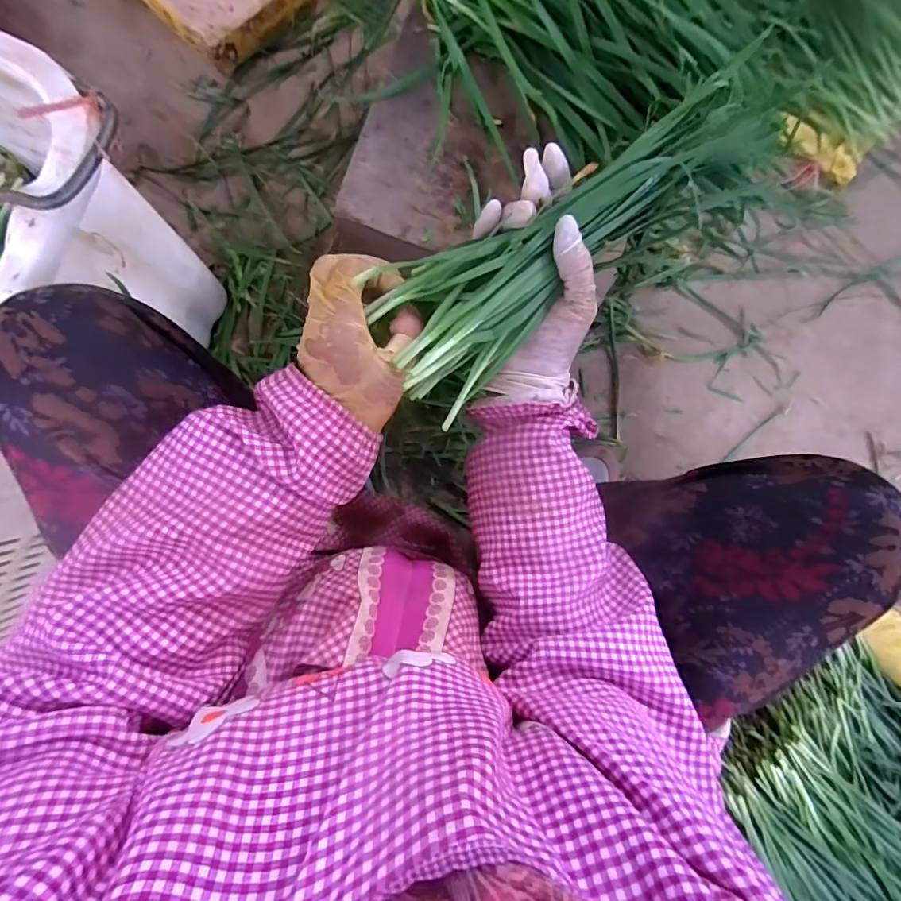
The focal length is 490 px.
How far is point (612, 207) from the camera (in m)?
0.304
